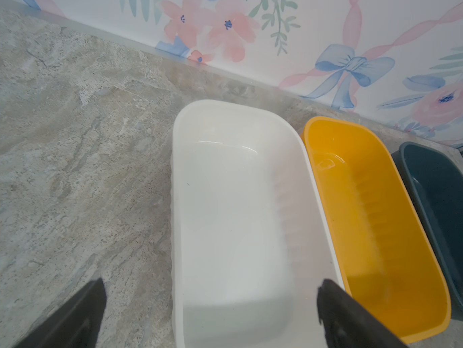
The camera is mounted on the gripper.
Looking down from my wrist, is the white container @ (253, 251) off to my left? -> no
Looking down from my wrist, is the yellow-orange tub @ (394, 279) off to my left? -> no
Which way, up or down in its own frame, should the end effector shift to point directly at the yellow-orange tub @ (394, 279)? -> down
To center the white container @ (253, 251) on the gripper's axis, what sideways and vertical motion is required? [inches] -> right 2.0 inches and down 4.6 inches
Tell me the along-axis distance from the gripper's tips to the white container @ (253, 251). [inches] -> about 5.1 inches
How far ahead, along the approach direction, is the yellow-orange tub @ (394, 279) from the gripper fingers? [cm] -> about 13.5 centimeters
